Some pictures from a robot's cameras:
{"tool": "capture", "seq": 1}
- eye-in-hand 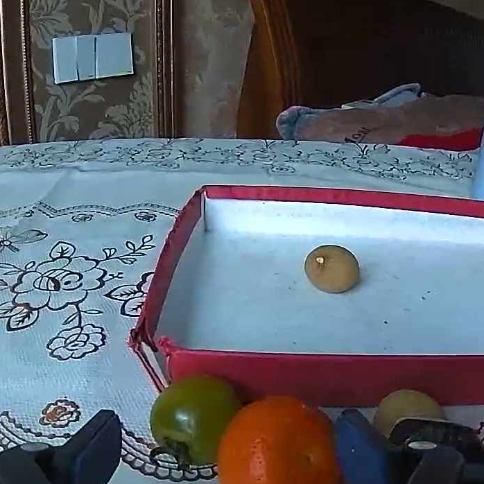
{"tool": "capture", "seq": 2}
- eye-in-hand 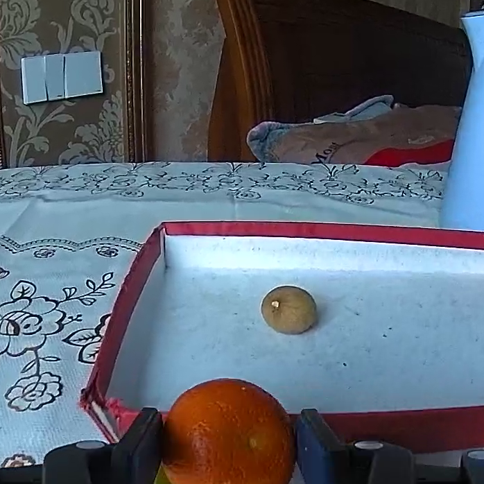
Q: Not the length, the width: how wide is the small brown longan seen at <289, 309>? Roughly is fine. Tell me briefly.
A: I'd estimate 33 millimeters.
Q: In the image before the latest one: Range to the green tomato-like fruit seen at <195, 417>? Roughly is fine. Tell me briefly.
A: Its depth is about 180 millimeters.
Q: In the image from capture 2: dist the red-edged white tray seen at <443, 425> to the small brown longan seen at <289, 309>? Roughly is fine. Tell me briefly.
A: I get 117 millimeters.
